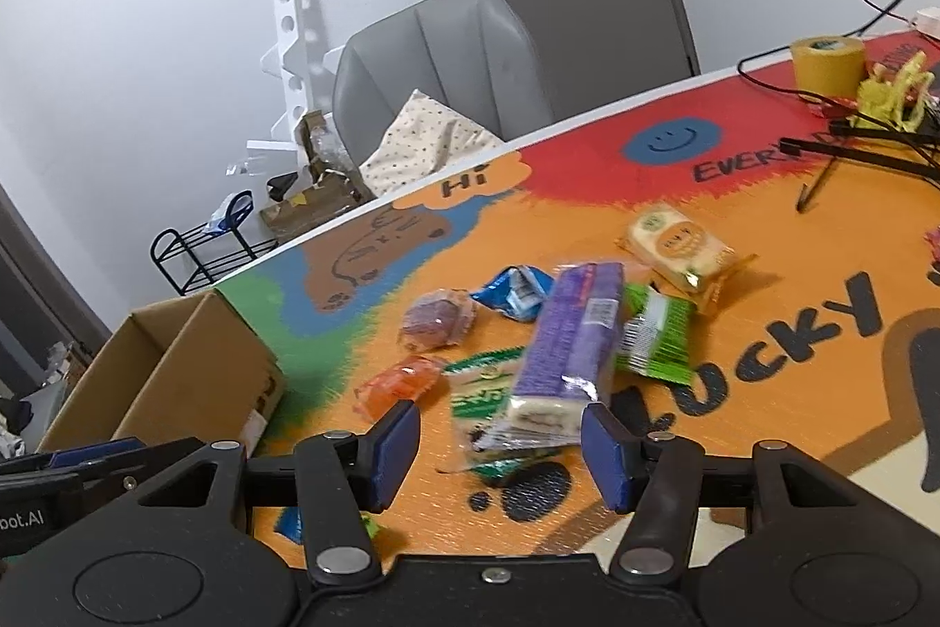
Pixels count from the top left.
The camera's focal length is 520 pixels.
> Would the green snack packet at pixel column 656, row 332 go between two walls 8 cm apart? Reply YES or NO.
YES
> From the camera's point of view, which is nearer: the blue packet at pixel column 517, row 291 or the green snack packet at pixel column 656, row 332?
Closer: the green snack packet
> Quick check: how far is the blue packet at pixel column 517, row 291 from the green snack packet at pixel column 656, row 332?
It comes to 3.9 in.
